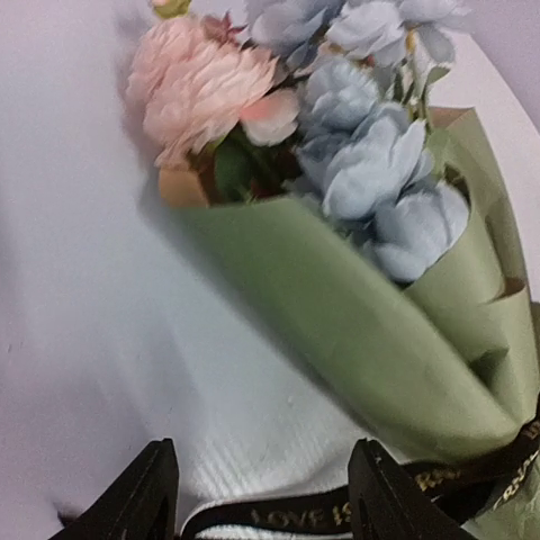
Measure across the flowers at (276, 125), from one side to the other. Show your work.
Physical size ~ 2.1 cm
Opposite edges: (263, 98), (284, 140)
Size in pixels = sqrt((284 - 263)**2 + (140 - 98)**2) = 47 px
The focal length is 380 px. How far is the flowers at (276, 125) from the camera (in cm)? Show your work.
Distance from the camera = focal length * physical size / size in pixels = 380 * 2.1 / 47 = 17.0 cm
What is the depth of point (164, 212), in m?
0.190
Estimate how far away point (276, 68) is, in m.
0.158
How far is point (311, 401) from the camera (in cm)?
18.8
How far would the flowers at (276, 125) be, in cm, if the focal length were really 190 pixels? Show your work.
Distance from the camera = focal length * physical size / size in pixels = 190 * 2.1 / 47 = 8.5 cm
